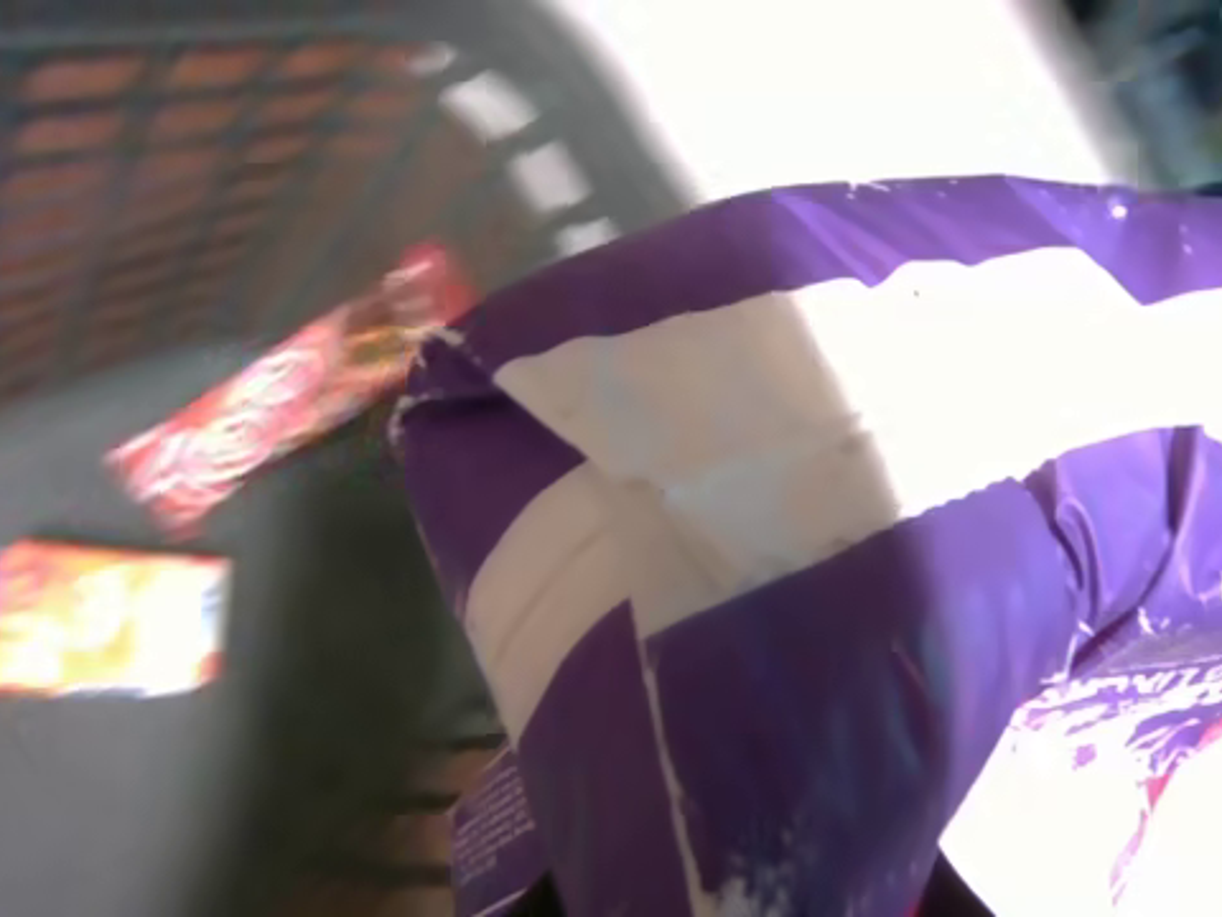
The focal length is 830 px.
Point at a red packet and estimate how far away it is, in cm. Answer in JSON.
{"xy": [288, 406], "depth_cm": 36.5}
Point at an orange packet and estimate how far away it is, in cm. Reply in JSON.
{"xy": [95, 620], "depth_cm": 33.8}
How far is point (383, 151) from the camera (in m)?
0.322
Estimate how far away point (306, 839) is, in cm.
36.5
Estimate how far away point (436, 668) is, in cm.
43.1
